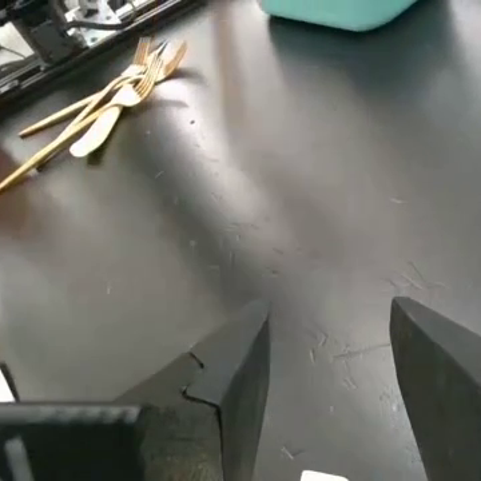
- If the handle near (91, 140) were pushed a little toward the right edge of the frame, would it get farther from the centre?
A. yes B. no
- B
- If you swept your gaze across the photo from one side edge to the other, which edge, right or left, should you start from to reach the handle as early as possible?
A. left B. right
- A
